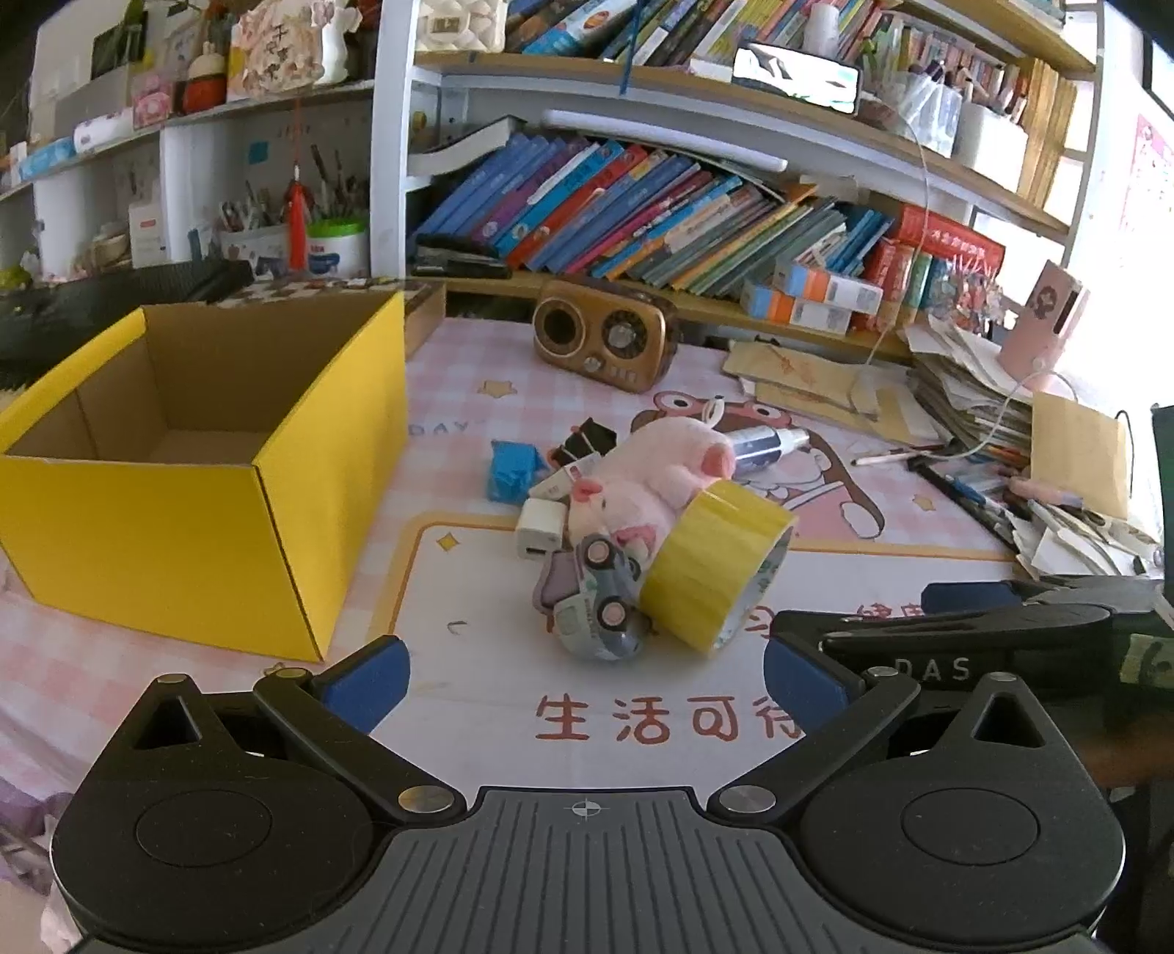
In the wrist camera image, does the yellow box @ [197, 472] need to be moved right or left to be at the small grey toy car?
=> right
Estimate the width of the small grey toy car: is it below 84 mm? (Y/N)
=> Y
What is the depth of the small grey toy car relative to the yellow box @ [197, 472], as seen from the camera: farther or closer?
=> farther
